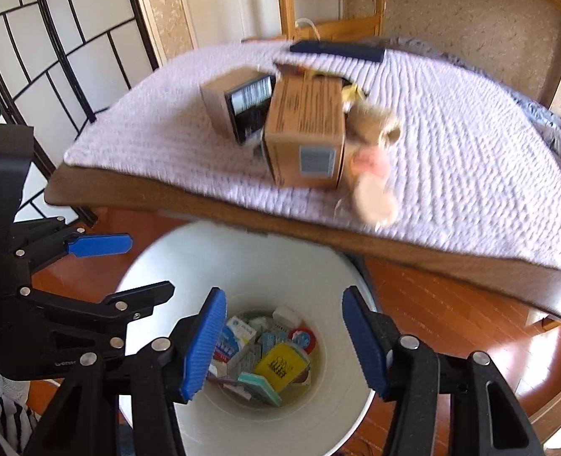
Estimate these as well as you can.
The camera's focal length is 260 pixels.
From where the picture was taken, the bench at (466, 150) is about 19.9 cm away.
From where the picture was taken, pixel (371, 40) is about 151.3 cm away.
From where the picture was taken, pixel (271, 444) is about 20.2 cm away.
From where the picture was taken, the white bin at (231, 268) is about 34.3 cm away.
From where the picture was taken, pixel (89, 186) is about 23.0 cm away.
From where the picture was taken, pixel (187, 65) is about 39.6 cm away.
